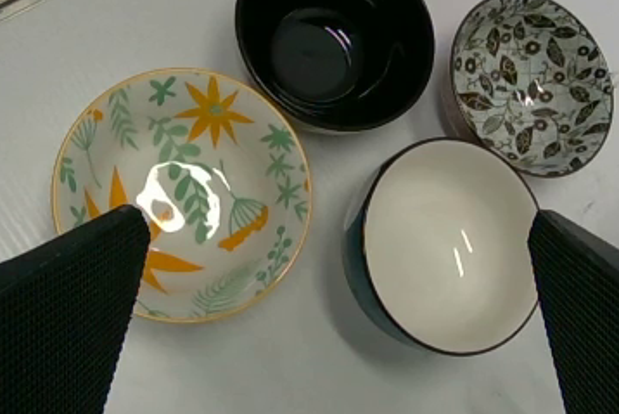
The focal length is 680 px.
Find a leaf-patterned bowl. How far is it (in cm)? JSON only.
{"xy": [185, 144], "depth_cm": 36.2}
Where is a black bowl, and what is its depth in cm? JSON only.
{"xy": [332, 25], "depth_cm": 40.7}
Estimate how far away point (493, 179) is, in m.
0.384
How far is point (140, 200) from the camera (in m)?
0.350
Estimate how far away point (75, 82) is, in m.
0.365
